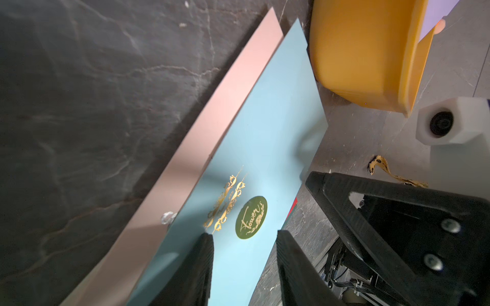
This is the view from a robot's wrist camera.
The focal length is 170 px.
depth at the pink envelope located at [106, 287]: 3 in
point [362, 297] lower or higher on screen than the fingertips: lower
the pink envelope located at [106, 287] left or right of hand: left
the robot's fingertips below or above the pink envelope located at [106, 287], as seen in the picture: above
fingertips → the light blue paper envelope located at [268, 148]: 2 in
